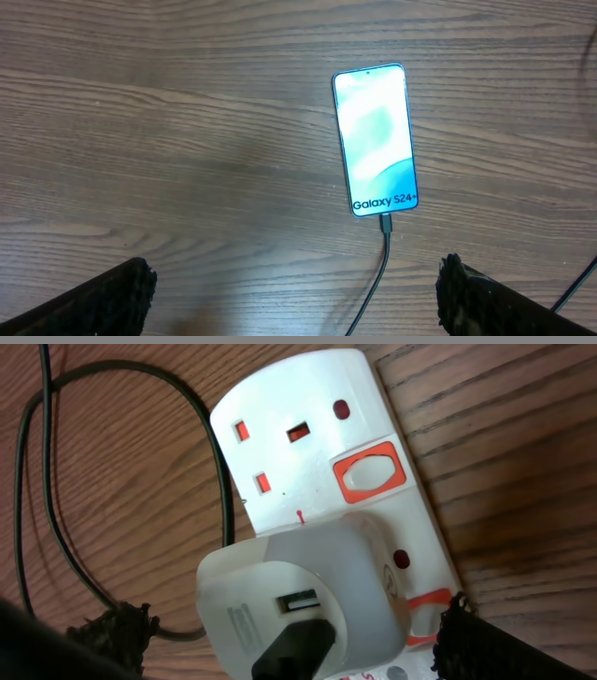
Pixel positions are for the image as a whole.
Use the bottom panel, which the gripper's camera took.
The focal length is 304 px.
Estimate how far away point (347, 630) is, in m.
0.078
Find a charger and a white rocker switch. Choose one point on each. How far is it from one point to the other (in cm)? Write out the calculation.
Charger: pixel (364, 578), depth ~ 7.8 cm
White rocker switch: pixel (370, 472), depth ~ 10.3 cm
Gap in the image plane ~ 3.1 cm
Depth gap = 10.3 - 7.8 = 2.5 cm
Straight-line distance = sqrt(gap in the image plane**2 + depth gap**2) = sqrt(3.1**2 + 2.5**2) = 4.0 cm
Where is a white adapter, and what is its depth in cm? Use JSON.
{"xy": [281, 578], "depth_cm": 8.4}
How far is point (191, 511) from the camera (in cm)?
17.4
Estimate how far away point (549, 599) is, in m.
0.108
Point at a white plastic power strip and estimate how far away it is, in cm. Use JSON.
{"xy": [308, 448], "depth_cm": 10.9}
